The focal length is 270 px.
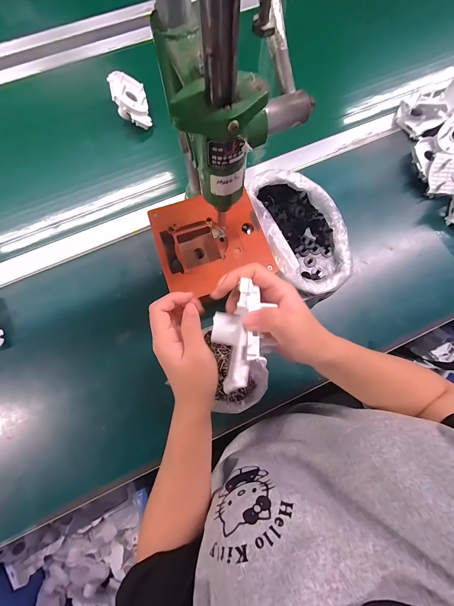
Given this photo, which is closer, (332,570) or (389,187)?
(332,570)

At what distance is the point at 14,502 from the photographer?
0.353m

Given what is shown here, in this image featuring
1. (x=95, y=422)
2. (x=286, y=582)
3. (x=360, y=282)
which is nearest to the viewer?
(x=286, y=582)

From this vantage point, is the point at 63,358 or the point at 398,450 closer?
the point at 398,450

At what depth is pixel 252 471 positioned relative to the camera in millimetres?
289

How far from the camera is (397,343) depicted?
41.1 centimetres

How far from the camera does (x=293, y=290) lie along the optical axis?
10.00 inches

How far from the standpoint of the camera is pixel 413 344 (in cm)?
73.7

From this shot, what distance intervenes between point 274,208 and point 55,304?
389 millimetres

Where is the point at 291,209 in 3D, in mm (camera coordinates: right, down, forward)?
(110, -158, 450)

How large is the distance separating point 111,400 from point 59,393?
0.077 metres

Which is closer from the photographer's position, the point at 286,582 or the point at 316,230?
the point at 286,582

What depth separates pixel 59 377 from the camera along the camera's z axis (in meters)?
0.402

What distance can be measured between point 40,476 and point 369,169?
730 millimetres

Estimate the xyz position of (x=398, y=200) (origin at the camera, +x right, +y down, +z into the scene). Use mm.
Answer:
(306, -183, 473)

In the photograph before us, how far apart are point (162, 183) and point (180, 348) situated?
346 millimetres

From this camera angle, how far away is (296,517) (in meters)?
0.226

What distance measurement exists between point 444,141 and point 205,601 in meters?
0.694

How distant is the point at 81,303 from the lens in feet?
1.408

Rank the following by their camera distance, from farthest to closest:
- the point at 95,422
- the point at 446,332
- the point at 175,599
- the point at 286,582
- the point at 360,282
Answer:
the point at 446,332 > the point at 360,282 > the point at 95,422 > the point at 175,599 > the point at 286,582

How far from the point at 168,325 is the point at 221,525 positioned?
19.0 cm

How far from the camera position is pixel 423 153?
1.580 ft

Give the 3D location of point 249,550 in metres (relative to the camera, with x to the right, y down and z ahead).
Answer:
(0.018, 0.201, 0.216)
